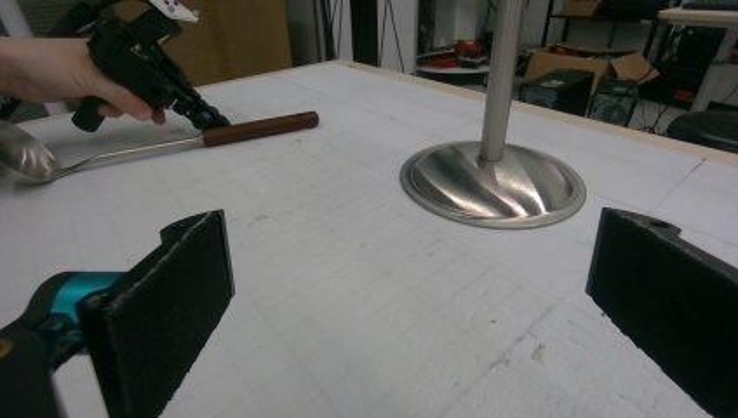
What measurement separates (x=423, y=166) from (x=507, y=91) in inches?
3.49

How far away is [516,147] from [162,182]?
32.0cm

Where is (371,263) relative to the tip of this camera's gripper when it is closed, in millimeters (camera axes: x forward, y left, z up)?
(116, 7, -24)

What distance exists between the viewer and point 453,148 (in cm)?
34.4

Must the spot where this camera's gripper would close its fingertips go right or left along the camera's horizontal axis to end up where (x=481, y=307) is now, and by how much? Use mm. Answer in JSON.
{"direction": "right", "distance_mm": 50}

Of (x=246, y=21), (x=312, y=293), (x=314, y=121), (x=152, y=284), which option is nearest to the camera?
(x=152, y=284)

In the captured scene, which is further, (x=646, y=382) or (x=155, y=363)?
(x=646, y=382)

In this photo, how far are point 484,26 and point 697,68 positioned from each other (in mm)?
1574

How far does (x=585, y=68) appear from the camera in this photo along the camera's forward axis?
227.5cm

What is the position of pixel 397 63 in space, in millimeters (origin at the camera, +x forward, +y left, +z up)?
(2170, -173, 842)

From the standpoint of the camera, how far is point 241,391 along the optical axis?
0.162 m

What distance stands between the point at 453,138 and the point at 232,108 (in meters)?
0.311

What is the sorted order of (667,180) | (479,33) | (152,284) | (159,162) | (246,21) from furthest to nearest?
(479,33) → (246,21) → (159,162) → (667,180) → (152,284)

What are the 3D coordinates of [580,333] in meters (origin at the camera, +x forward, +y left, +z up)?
(0.177, -0.101, -0.058)

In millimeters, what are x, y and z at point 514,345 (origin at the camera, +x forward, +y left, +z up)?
(174, -68, -63)

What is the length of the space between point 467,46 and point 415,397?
329.9 cm

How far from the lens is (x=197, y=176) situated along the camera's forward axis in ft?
1.141

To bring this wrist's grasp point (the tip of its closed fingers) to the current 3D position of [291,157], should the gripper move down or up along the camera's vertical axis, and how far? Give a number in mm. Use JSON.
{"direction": "up", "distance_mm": 60}

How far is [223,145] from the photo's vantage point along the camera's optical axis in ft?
1.336

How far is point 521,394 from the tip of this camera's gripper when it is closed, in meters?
0.096

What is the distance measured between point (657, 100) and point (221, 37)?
253.2cm

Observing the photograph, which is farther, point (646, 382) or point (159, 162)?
point (159, 162)

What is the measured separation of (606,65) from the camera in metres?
2.179

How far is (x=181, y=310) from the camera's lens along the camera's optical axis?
0.229 feet

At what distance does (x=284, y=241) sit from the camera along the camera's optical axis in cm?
25.3

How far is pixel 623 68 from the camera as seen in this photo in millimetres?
2229
